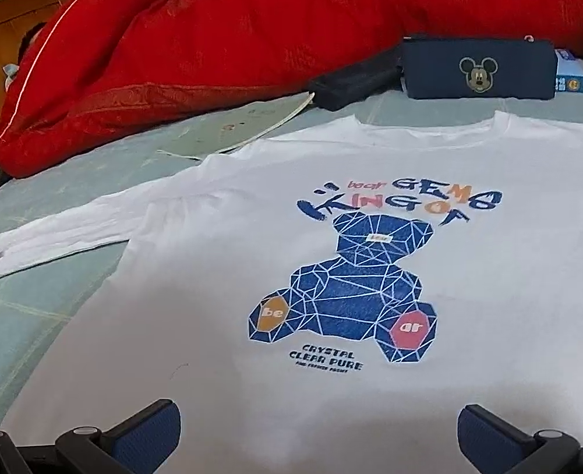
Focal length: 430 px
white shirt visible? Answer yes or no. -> Yes.
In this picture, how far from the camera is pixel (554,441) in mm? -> 75
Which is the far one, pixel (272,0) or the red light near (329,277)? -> Not visible.
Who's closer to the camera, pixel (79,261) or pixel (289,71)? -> pixel (79,261)
